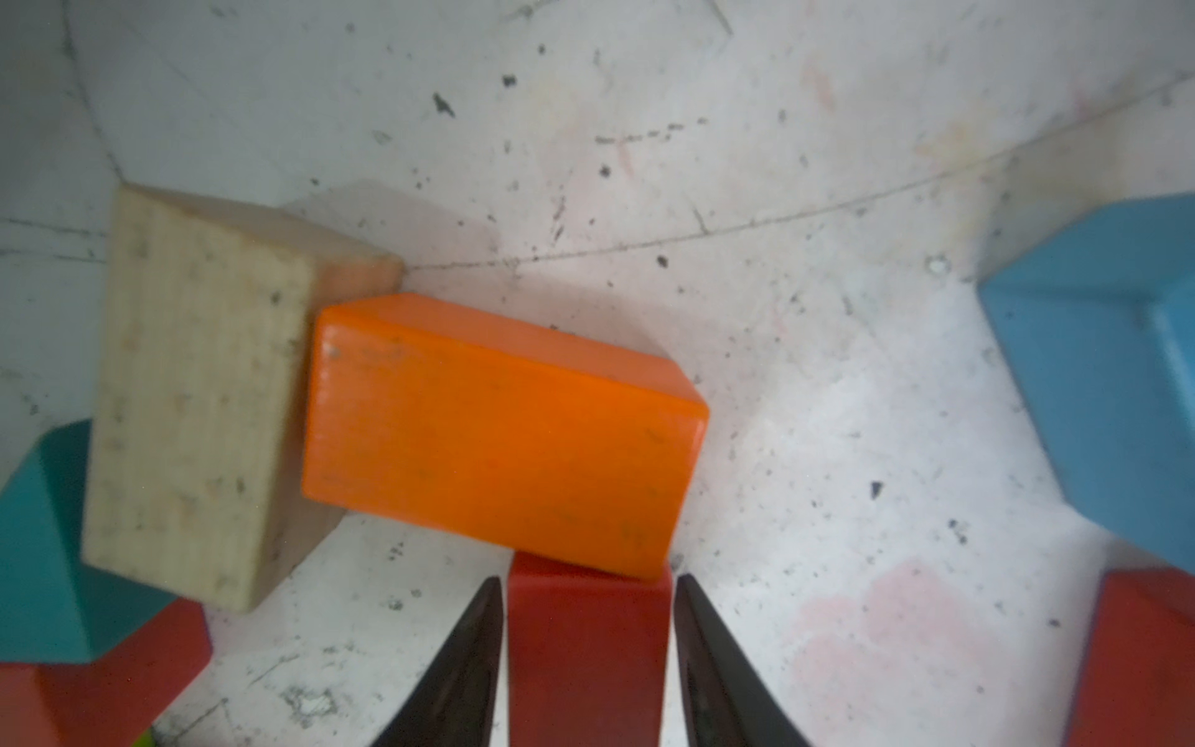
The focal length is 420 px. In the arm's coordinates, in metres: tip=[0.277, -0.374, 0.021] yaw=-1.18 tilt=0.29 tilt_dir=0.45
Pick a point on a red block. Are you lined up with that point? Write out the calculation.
Red block: at (586, 645)
Spot straight below the gripper: (590, 601)
Error right in the picture ≈ -0.001 m
Error up in the picture ≈ 0.009 m, after correcting for the viewing angle (in raw pixels, the point is below the landing spot)
Picture right, in the arm's axes = (cos(yaw), sin(yaw)) = (cos(-1.18), sin(-1.18)) = (0.381, -0.925)
Picture up, in the arm's axes = (-sin(yaw), cos(yaw)) = (0.925, 0.381)
Move = error right × picture right + error up × picture up = -0.001 × (0.381, -0.925) + 0.009 × (0.925, 0.381) = (0.008, 0.004) m
New position = tip + move = (0.277, -0.374) + (0.008, 0.004) = (0.285, -0.370) m
Distance to move = √(0.008² + 0.004²) = 0.009 m
Lined up (within 0.02 m)? 0.009 < 0.02, so yes
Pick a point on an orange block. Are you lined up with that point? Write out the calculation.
Orange block: at (499, 440)
Spot straight below the gripper: (590, 601)
Error right in the picture ≈ -0.013 m
Error up in the picture ≈ 0.044 m
Picture right, in the arm's axes = (cos(yaw), sin(yaw)) = (cos(-1.18), sin(-1.18)) = (0.381, -0.925)
Picture up, in the arm's axes = (-sin(yaw), cos(yaw)) = (0.925, 0.381)
Move = error right × picture right + error up × picture up = -0.013 × (0.381, -0.925) + 0.044 × (0.925, 0.381) = (0.036, 0.029) m
New position = tip + move = (0.277, -0.374) + (0.036, 0.029) = (0.313, -0.345) m
Distance to move = √(0.036² + 0.029²) = 0.046 m
Lined up (within 0.02 m)? 0.046 ≥ 0.02, so no
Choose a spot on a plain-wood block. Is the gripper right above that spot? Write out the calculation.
Plain-wood block: at (194, 399)
Spot straight below the gripper: (590, 601)
Error right in the picture ≈ -0.058 m
Error up in the picture ≈ 0.051 m
Picture right, in the arm's axes = (cos(yaw), sin(yaw)) = (cos(-1.18), sin(-1.18)) = (0.381, -0.925)
Picture up, in the arm's axes = (-sin(yaw), cos(yaw)) = (0.925, 0.381)
Move = error right × picture right + error up × picture up = -0.058 × (0.381, -0.925) + 0.051 × (0.925, 0.381) = (0.025, 0.073) m
New position = tip + move = (0.277, -0.374) + (0.025, 0.073) = (0.302, -0.301) m
Distance to move = √(0.025² + 0.073²) = 0.077 m
Lined up (within 0.02 m)? 0.077 ≥ 0.02, so no
